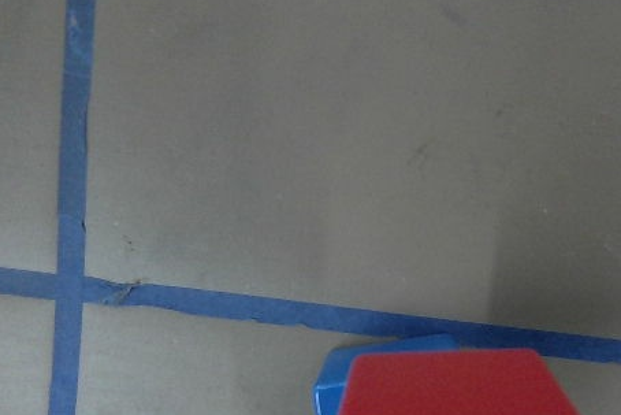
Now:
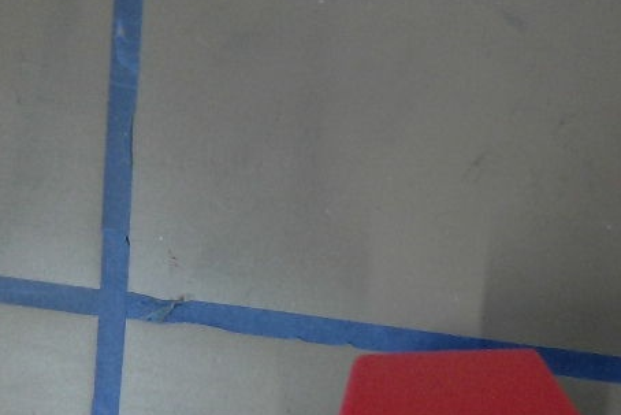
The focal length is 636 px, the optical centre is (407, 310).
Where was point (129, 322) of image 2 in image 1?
[86, 305]
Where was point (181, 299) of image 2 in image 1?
[137, 282]
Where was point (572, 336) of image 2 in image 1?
[512, 313]
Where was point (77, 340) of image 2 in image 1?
[34, 324]
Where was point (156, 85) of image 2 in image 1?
[110, 75]
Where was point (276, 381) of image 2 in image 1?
[232, 361]
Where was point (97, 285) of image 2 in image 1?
[54, 270]
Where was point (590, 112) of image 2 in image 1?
[525, 103]
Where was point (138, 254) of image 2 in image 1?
[94, 239]
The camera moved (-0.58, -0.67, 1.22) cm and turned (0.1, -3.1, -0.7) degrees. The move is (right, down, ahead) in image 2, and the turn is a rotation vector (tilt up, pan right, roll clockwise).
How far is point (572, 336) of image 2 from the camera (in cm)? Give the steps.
In image 1: (512, 313)
Lens distortion: small
Corrected for the turn = (512, 313) rotated by (-0.1, 3.1, 0.7) degrees = (548, 316)
Shift in x = 548 - 572 = -24 px
Pixels from centre = 548 - 407 = 141 px
Depth = (focal length * move right - pixels from centre * move ahead) / shift = (636 * (-0.58) - 141 * 1.22) / (-24) = (-368.88 - 172.02) / (-24) = -540.9 / (-24) = 22.5 cm
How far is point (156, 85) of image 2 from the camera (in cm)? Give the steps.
In image 1: (110, 75)
Lens distortion: small
Corrected for the turn = (110, 75) rotated by (-0.1, 3.1, 0.7) degrees = (154, 78)
Shift in y = 78 - 85 = -7 px, too small to triangulate
Depth by eye ≈ 21.7 cm
